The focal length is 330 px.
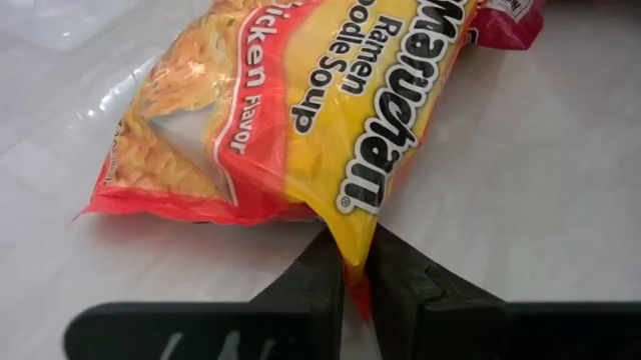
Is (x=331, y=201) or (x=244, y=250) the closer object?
(x=331, y=201)

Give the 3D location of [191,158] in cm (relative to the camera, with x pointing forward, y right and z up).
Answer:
(10.1, -4.1, 0.8)

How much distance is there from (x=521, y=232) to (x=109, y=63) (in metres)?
0.200

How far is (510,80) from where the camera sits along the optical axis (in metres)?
0.151

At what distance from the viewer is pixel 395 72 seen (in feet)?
0.323

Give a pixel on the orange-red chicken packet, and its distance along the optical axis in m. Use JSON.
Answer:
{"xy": [299, 100], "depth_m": 0.096}

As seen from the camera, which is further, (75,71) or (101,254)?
(75,71)

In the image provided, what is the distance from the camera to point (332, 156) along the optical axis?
0.089 m

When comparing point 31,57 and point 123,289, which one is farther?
point 31,57

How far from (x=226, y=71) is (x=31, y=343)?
10.3 centimetres

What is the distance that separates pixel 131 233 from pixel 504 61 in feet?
0.591

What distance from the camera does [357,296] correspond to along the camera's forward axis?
0.306 ft

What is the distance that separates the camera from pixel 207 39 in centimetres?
11.4

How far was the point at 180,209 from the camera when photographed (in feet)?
0.328

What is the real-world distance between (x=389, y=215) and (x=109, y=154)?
0.100m

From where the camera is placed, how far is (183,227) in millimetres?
116

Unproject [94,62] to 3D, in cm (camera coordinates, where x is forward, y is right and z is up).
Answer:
(16.3, -11.6, 6.1)

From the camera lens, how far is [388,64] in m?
0.099
